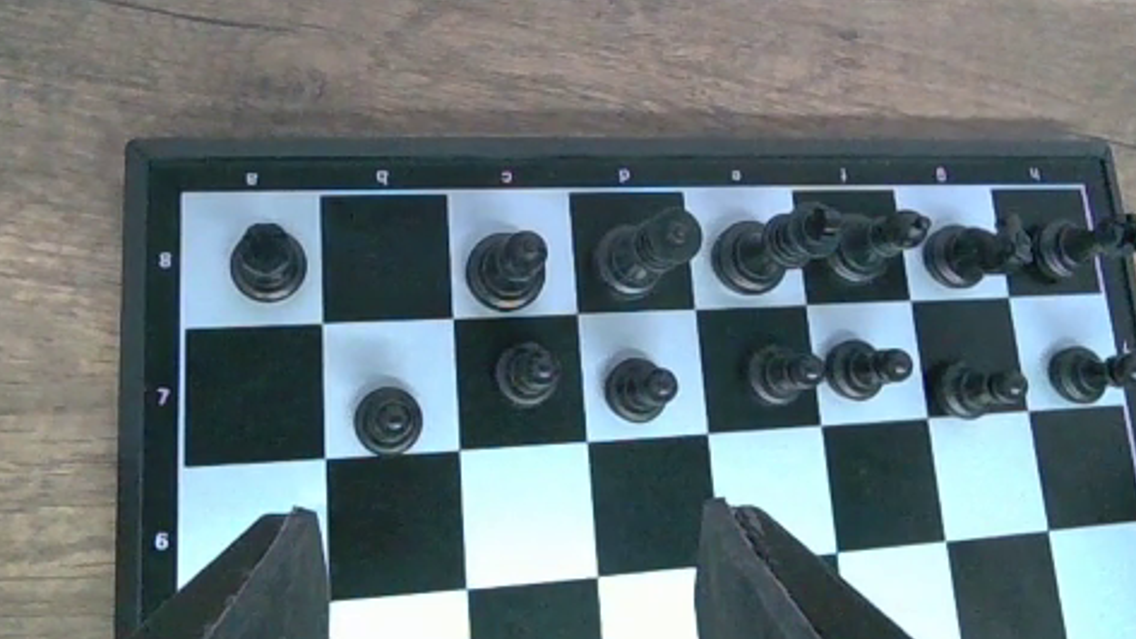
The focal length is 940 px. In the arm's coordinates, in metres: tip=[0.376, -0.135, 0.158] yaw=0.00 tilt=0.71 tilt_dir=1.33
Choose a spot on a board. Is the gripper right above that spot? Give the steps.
Board: pixel (512, 628)
Where the gripper would land: (402, 511)
Error right in the picture: about 0.026 m
Error up in the picture: about -0.027 m
Picture right, in the arm's axes = (cos(yaw), sin(yaw)) = (cos(0.00), sin(0.00)) = (1.000, 0.000)
Picture up, in the arm's axes = (-sin(yaw), cos(yaw)) = (0.000, 1.000)
Move = error right * picture right + error up * picture up = 0.026 * (1.000, 0.000) + (-0.027) * (0.000, 1.000) = (0.026, -0.027) m
Goal = tip + move = (0.376, -0.135) + (0.026, -0.027) = (0.402, -0.162) m
Length of the move = sqrt(0.026^2 + (-0.027)^2) = 0.037 m
Lined up (within 0.02 m)? 0.037 >= 0.02, so no
